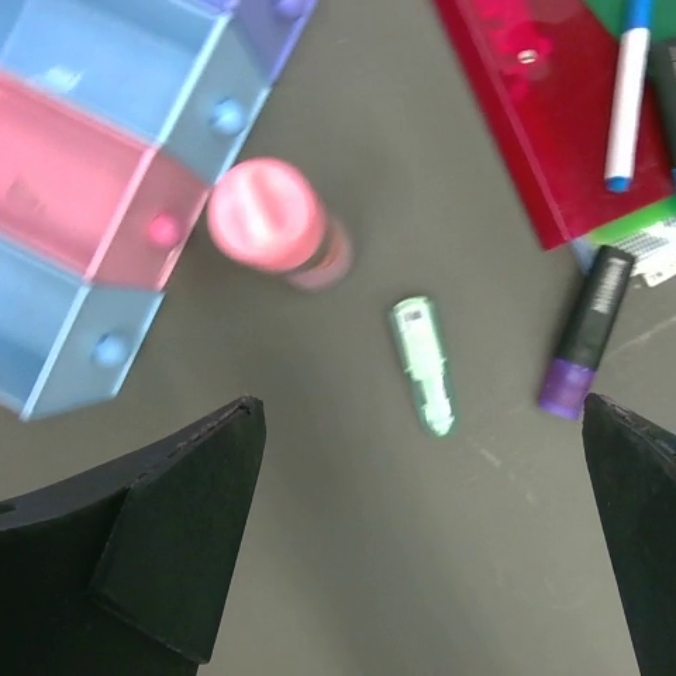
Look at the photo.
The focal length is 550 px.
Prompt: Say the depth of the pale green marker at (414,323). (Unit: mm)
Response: 330 millimeters or so.

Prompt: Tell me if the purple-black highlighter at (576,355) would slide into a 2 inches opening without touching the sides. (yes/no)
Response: Yes

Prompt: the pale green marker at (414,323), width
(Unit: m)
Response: 0.025 meters

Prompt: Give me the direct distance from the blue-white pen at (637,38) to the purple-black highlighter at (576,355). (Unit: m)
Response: Just about 0.187 meters.

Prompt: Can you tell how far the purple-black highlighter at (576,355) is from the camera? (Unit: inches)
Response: 12.7 inches.

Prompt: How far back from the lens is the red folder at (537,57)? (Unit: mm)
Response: The depth is 330 millimeters.

